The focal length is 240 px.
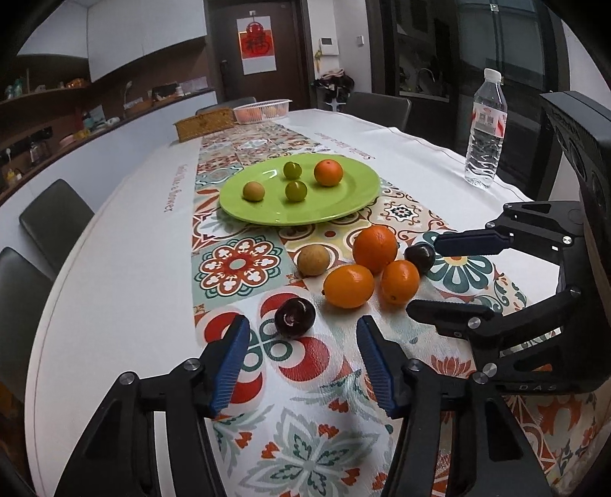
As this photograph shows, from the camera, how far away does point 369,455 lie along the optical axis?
9.5 centimetres

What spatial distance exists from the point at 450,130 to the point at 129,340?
173.4cm

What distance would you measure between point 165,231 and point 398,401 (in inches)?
12.88

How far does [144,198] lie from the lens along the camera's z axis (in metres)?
0.39

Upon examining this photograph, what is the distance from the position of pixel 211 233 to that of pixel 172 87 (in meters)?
2.06

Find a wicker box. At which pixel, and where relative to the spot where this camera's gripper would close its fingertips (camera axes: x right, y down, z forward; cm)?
(204, 124), offset (-41.0, -60.0, 67.5)

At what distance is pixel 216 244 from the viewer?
0.25 m

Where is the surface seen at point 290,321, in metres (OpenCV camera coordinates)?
(-0.008, 0.040, 0.149)

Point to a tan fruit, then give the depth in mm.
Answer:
[313, 260], 190 mm

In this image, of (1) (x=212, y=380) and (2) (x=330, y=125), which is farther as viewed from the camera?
(2) (x=330, y=125)

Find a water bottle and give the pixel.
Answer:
[485,134]

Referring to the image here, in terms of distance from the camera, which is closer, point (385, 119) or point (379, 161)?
point (379, 161)

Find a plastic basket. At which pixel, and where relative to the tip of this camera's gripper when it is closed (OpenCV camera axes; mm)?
(264, 111), offset (-160, -647, 692)

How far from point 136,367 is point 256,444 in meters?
0.12

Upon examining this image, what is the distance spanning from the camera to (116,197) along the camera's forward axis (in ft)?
1.48

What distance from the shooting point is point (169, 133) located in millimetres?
1458

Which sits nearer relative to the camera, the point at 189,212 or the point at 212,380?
the point at 212,380

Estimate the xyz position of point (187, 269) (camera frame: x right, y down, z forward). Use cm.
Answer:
(-12.0, 1.0, 22.4)

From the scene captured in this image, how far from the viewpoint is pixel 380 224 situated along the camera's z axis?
0.25 metres

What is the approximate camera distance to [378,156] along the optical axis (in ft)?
1.38

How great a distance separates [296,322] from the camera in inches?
5.86

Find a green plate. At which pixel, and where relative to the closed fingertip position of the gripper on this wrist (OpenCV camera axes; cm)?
(331, 201), offset (3.5, -10.6, 15.3)
